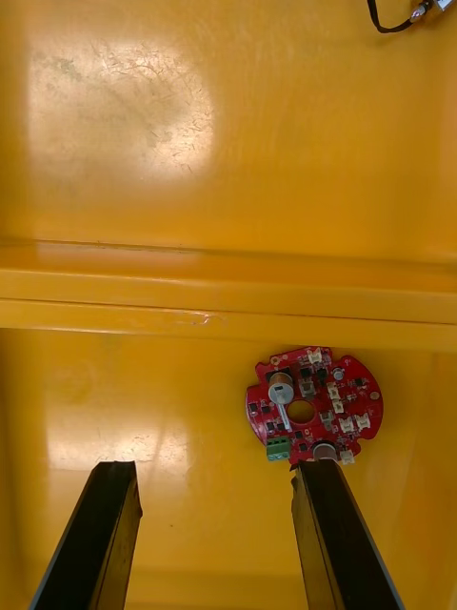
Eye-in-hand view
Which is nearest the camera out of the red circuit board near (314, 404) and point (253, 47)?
Point (253, 47).
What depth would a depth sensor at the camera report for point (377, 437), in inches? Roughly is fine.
11 inches.
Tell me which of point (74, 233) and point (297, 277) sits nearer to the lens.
Point (297, 277).
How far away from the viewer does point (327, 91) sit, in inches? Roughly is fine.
8 inches.
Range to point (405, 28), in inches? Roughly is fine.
8 inches.
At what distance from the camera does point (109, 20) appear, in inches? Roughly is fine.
8 inches.
